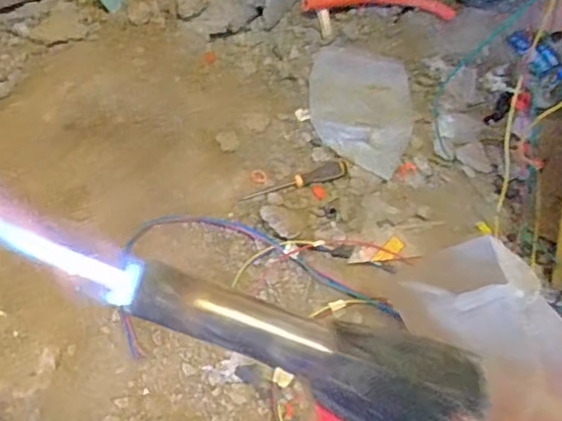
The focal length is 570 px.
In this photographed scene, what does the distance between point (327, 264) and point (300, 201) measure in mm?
134

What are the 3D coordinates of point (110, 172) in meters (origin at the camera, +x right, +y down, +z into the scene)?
(-0.281, -0.063, 0.929)

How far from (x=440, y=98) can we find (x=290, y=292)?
0.58 m

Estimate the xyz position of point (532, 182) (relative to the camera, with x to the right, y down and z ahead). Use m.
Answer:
(0.433, -0.049, 1.024)

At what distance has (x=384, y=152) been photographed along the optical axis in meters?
1.12

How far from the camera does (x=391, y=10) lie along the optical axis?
1.41 meters

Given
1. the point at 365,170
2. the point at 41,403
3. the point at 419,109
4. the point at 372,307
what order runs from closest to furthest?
1. the point at 41,403
2. the point at 372,307
3. the point at 365,170
4. the point at 419,109

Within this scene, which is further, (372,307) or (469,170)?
(469,170)

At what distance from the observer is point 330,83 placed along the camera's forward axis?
1.18 meters

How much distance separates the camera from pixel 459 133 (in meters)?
1.20

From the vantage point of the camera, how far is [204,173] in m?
1.00

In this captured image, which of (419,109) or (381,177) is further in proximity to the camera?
(419,109)

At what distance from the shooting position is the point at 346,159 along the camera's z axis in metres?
1.10

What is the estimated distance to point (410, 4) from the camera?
1.46m

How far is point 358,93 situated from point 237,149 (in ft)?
0.99

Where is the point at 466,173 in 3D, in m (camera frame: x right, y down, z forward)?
(0.357, -0.072, 1.138)

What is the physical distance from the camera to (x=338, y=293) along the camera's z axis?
0.94m

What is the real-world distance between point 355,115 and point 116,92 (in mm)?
468

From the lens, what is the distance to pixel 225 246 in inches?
37.73

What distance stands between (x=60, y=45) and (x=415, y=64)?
77.3cm

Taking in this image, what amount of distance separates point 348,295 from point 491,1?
0.85m

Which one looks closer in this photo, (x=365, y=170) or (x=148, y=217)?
(x=148, y=217)

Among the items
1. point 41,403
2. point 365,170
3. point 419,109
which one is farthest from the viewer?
point 419,109
